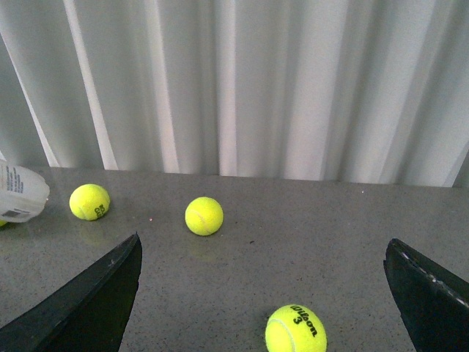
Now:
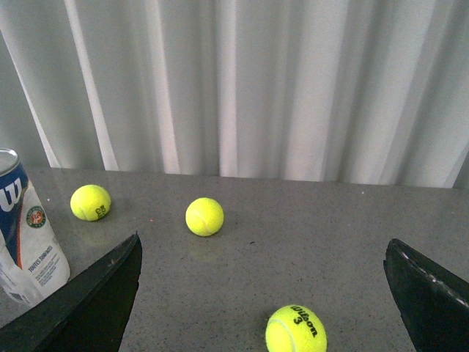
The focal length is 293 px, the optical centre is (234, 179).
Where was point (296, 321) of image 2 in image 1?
[296, 321]
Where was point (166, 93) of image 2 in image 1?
[166, 92]
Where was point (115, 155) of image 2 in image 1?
[114, 154]
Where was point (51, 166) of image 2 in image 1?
[50, 165]
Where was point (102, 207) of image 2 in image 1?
[102, 206]
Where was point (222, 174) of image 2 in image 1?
[221, 174]
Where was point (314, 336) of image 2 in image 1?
[313, 335]
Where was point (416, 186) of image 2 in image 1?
[416, 185]
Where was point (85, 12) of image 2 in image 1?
[84, 11]
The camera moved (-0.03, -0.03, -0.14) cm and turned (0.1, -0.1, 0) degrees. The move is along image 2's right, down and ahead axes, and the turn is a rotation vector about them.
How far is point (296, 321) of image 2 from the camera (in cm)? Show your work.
In image 1: (296, 321)
Lens distortion: small
Without the rotation = (296, 321) rotated by (-0.1, 0.1, 0) degrees = (297, 322)
Disparity in x = 297 - 296 = 1 px, too small to triangulate
Depth by eye ≈ 31.7 cm
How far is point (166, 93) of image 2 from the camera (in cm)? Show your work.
In image 1: (166, 92)
Lens distortion: small
Without the rotation = (166, 92) rotated by (-0.1, 0.1, 0) degrees = (167, 93)
Disparity in x = 167 - 166 = 1 px, too small to triangulate
Depth by eye ≈ 62.0 cm
